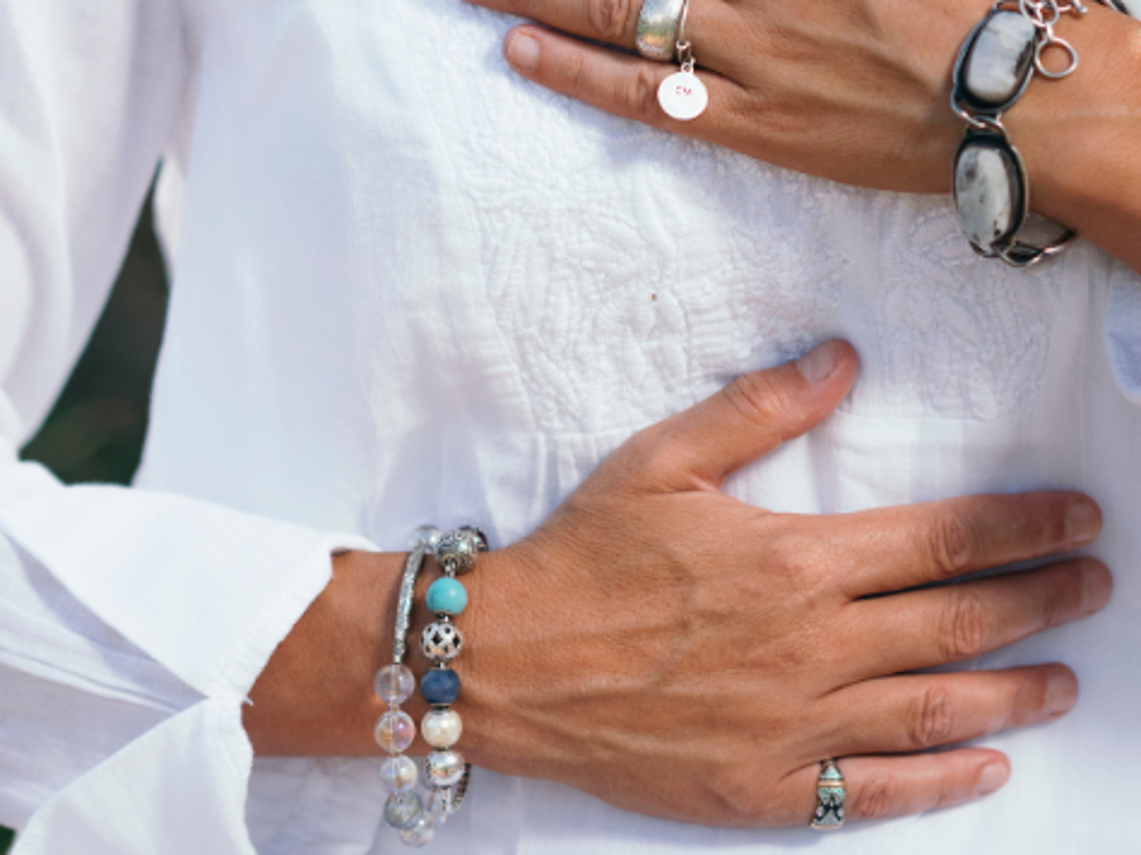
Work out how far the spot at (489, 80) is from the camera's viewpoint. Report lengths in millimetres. 640mm.
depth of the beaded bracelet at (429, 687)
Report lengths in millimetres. 629mm.
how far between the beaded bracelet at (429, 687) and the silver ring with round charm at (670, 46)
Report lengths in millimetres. 171mm.
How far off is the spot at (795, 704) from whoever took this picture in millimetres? 632mm.
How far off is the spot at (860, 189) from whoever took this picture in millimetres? 642mm.
